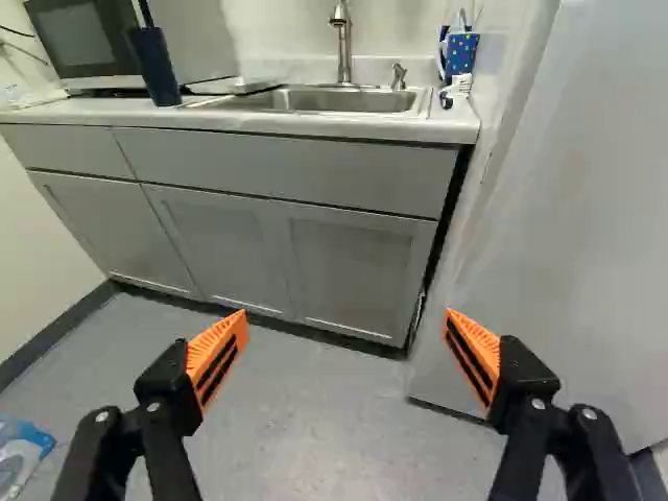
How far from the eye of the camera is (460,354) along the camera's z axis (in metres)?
0.153

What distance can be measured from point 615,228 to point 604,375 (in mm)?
375

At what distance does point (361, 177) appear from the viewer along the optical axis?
0.556 m

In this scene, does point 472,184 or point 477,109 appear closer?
point 472,184

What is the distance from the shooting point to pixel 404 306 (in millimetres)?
767

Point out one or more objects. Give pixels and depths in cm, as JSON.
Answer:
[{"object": "steel sink", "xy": [349, 101], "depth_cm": 85.0}, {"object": "tall dark blue cup", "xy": [156, 64], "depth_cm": 57.6}, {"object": "faucet", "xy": [344, 40], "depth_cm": 81.2}, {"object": "blue dotted mug", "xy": [459, 55], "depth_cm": 68.5}]

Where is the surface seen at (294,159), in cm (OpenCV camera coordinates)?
(-11.5, -23.4, 56.9)

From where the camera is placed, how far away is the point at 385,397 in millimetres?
805

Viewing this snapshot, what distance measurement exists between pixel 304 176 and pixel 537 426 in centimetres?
58.8

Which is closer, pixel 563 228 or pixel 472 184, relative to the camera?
pixel 563 228

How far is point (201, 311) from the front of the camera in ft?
3.513

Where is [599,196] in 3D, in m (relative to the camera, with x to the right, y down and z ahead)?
(0.341, -0.086, 0.323)

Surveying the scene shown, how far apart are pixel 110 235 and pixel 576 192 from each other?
1.382m

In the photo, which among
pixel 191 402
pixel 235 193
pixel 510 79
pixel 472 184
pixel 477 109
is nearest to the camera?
pixel 191 402

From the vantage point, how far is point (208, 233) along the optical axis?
2.591ft

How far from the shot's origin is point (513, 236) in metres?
0.386

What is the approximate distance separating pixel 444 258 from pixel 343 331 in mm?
507

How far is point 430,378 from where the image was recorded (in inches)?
27.55
